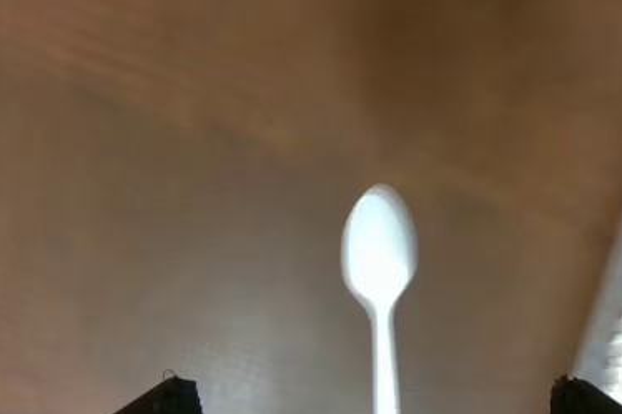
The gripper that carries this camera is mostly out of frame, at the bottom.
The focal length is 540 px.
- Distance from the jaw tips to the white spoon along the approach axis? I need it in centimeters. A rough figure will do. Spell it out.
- Nineteen centimetres.
